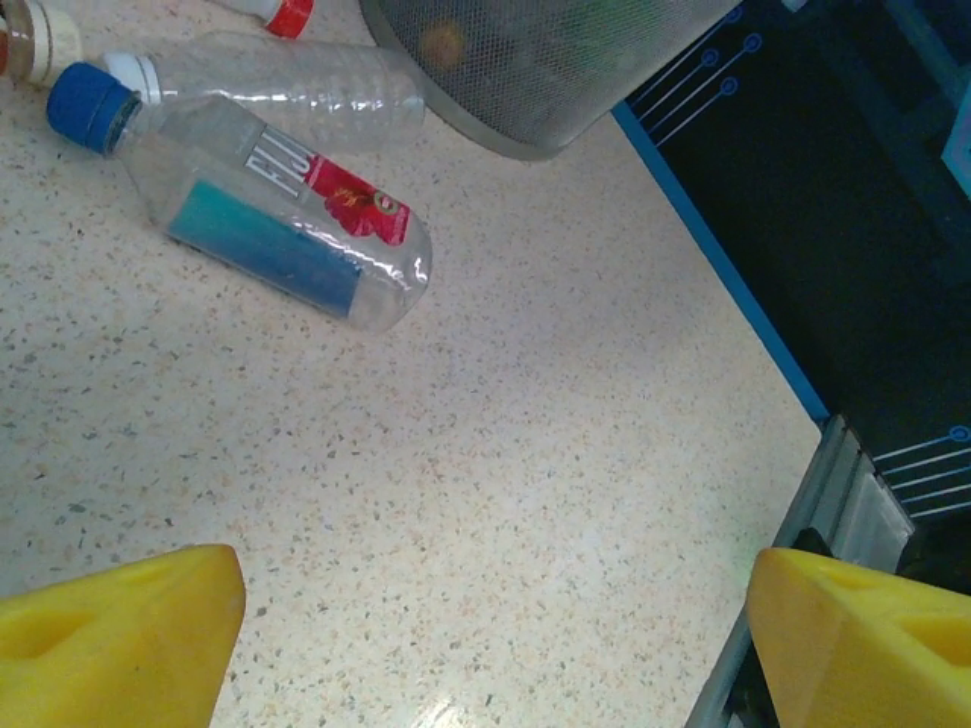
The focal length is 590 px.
the blue-capped bottle at column 237, row 190, width Measured across, the blue-capped bottle at column 237, row 190 comes to 0.062 meters.
Depth reading at the blue-capped bottle at column 237, row 190? Along the camera's viewing axis, the blue-capped bottle at column 237, row 190 is 0.237 meters out.
